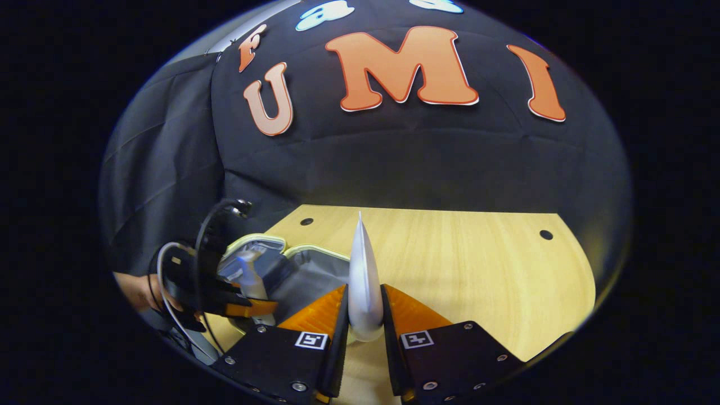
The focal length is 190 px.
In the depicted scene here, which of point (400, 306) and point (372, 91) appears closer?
point (400, 306)

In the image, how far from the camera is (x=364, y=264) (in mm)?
125

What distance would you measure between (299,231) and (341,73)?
0.60m

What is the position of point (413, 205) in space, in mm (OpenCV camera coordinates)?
(176, -11, 589)

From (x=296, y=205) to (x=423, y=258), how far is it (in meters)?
0.62

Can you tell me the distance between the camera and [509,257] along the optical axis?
0.33 metres

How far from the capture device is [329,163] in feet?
1.91

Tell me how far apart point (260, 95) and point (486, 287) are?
3.144ft

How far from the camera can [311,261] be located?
434mm

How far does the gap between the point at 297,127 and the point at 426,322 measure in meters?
0.63

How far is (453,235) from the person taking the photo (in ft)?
1.51

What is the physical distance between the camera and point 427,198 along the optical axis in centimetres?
55.2

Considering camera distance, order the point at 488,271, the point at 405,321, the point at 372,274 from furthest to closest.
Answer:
1. the point at 488,271
2. the point at 372,274
3. the point at 405,321

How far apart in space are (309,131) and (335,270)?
47.5cm

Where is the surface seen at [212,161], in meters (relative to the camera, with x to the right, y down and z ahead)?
(-0.649, -0.231, 0.555)

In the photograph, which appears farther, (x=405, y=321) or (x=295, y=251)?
(x=295, y=251)

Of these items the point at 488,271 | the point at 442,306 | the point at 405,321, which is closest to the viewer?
the point at 405,321

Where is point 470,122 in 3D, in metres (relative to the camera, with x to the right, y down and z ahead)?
(0.270, -0.239, 0.339)

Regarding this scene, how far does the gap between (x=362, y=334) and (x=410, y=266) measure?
0.34 m

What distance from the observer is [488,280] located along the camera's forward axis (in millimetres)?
296

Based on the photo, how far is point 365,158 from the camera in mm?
527

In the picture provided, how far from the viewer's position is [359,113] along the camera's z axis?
0.43 metres
